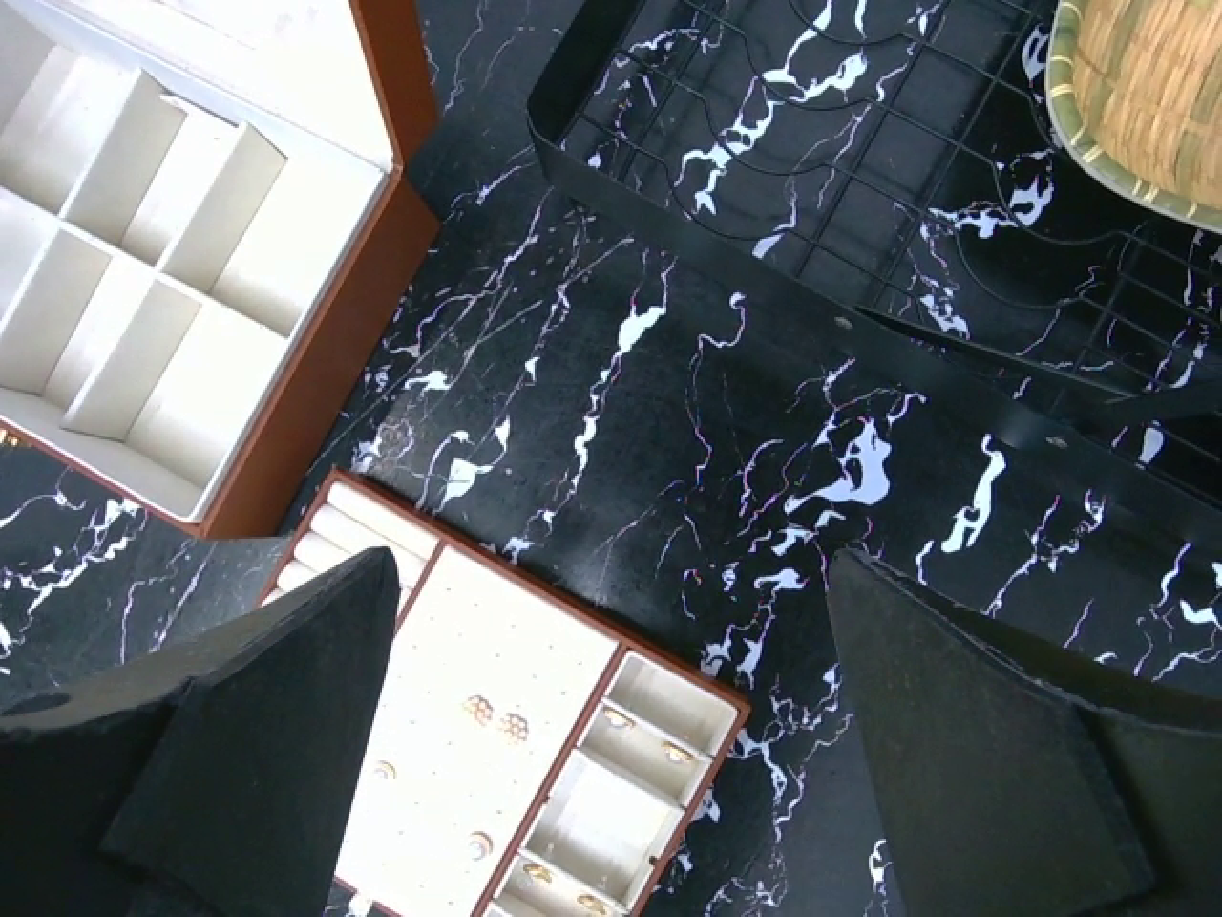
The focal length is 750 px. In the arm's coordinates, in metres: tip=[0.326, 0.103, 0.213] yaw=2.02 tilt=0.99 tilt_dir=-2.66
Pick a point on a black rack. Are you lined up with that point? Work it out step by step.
Black rack: at (854, 161)
Spot straight below the gripper: (634, 559)
Gap right in the image ≈ 0.108 m
Gap up in the image ≈ 0.189 m
Image right, in the arm's axes = (cos(yaw), sin(yaw)) = (cos(2.02), sin(2.02)) = (-0.434, 0.901)
Image up, in the arm's axes = (-sin(yaw), cos(yaw)) = (-0.901, -0.434)
Move = gap right * image right + gap up * image up = 0.108 * (-0.434, 0.901) + 0.189 * (-0.901, -0.434) = (-0.217, 0.015) m
Goal = tip + move = (0.326, 0.103) + (-0.217, 0.015) = (0.109, 0.118) m
Distance to move = sqrt((-0.217)^2 + 0.015^2) = 0.218 m
Lined up (within 0.02 m)? 0.218 >= 0.02, so no
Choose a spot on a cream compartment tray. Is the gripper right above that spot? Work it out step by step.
Cream compartment tray: at (545, 755)
Spot straight below the gripper: (634, 559)
Gap right in the image ≈ -0.038 m
Gap up in the image ≈ -0.084 m
Image right, in the arm's axes = (cos(yaw), sin(yaw)) = (cos(2.02), sin(2.02)) = (-0.434, 0.901)
Image up, in the arm's axes = (-sin(yaw), cos(yaw)) = (-0.901, -0.434)
Move = gap right * image right + gap up * image up = -0.038 * (-0.434, 0.901) + (-0.084) * (-0.901, -0.434) = (0.092, 0.002) m
Goal = tip + move = (0.326, 0.103) + (0.092, 0.002) = (0.418, 0.105) m
Distance to move = sqrt(0.092^2 + 0.002^2) = 0.092 m
Lined up (within 0.02 m)? 0.092 >= 0.02, so no
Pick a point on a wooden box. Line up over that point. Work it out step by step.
Wooden box: at (218, 234)
Spot straight below the gripper: (634, 559)
Gap right in the image ≈ -0.194 m
Gap up in the image ≈ 0.153 m
Image right, in the arm's axes = (cos(yaw), sin(yaw)) = (cos(2.02), sin(2.02)) = (-0.434, 0.901)
Image up, in the arm's axes = (-sin(yaw), cos(yaw)) = (-0.901, -0.434)
Move = gap right * image right + gap up * image up = -0.194 * (-0.434, 0.901) + 0.153 * (-0.901, -0.434) = (-0.054, -0.241) m
Goal = tip + move = (0.326, 0.103) + (-0.054, -0.241) = (0.272, -0.138) m
Distance to move = sqrt((-0.054)^2 + (-0.241)^2) = 0.247 m
Lined up before the move (within 0.02 m)? 0.247 >= 0.02, so no
